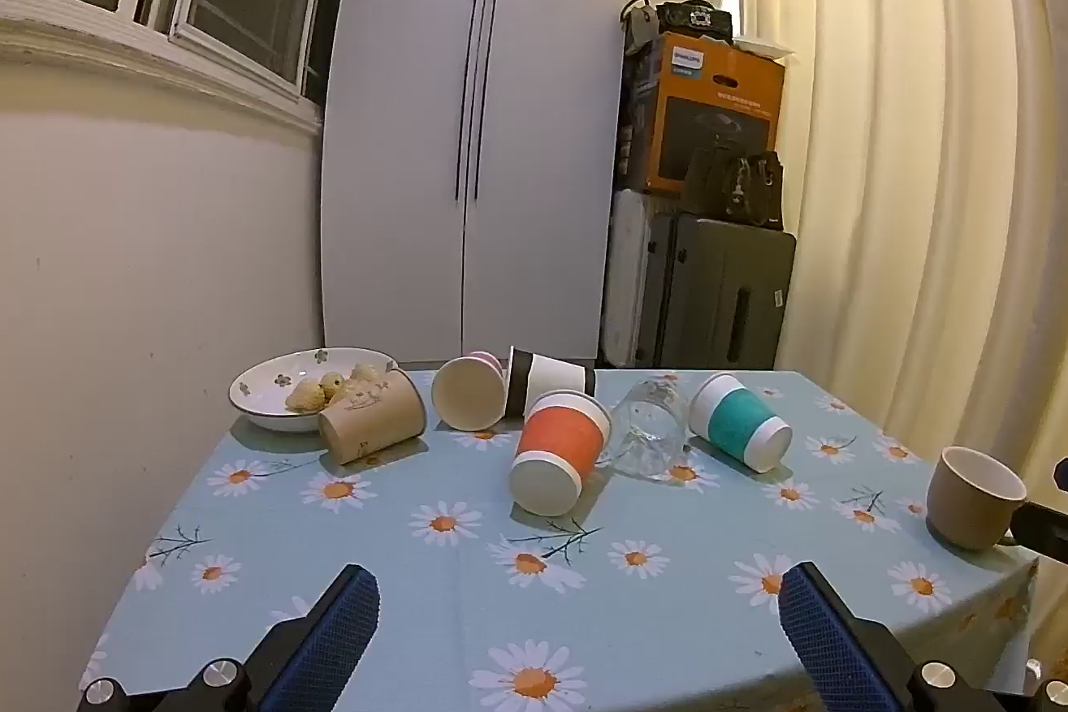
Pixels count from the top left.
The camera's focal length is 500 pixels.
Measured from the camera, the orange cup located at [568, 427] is thirty-nine centimetres away.
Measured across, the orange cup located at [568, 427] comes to six centimetres.
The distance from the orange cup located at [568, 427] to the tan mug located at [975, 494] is thirty-six centimetres.
